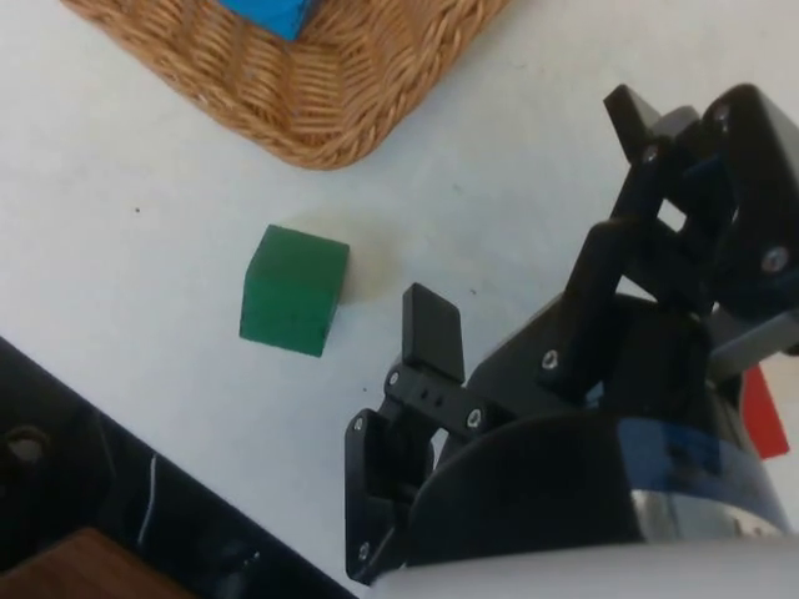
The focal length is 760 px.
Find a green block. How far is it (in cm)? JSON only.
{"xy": [295, 273], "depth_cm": 41.4}
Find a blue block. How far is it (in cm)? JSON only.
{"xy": [281, 18], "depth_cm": 29.9}
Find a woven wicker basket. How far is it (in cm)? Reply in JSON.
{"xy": [320, 99], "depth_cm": 35.5}
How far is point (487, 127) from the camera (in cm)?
39.1
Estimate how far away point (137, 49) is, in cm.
32.2
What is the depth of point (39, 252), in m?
0.477
